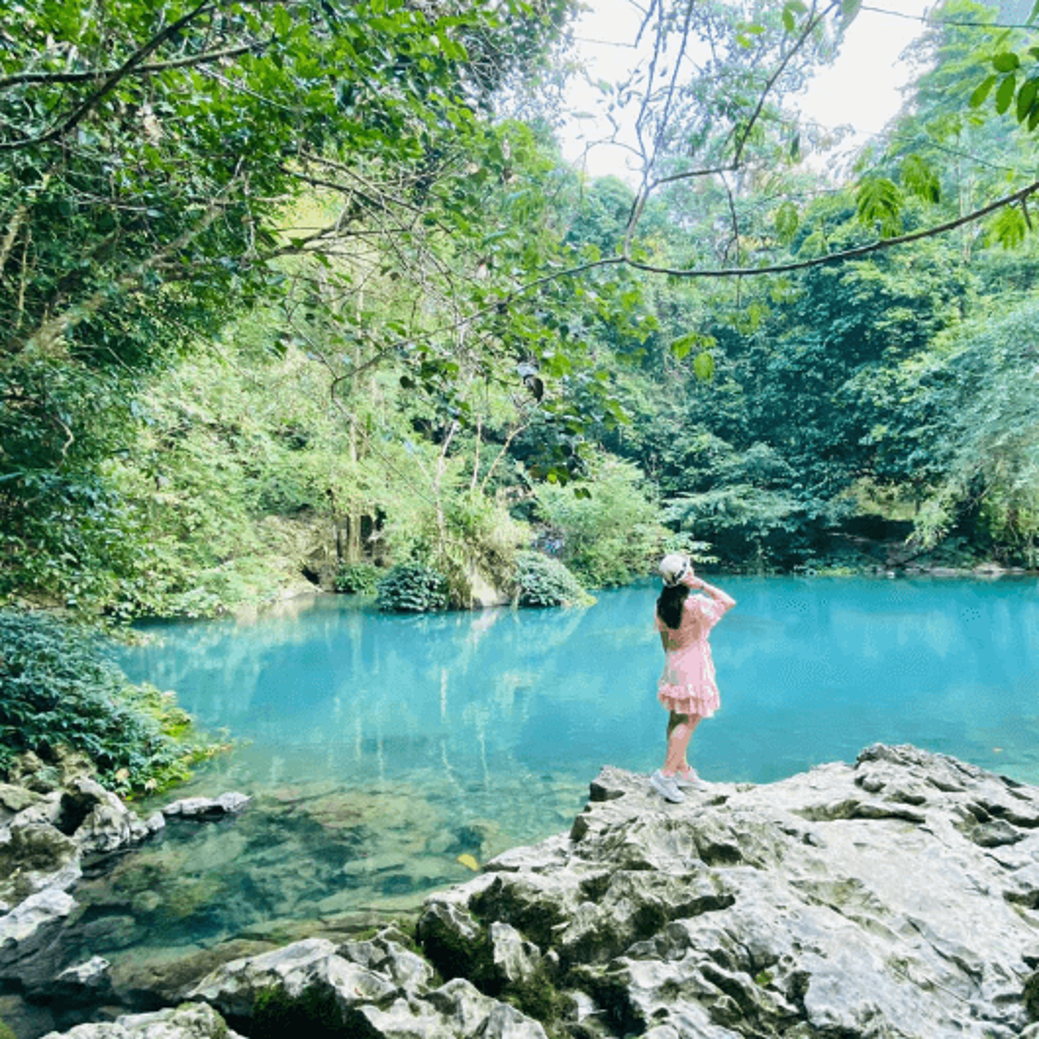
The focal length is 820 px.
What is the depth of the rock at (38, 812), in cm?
499.6
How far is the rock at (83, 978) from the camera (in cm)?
339.5
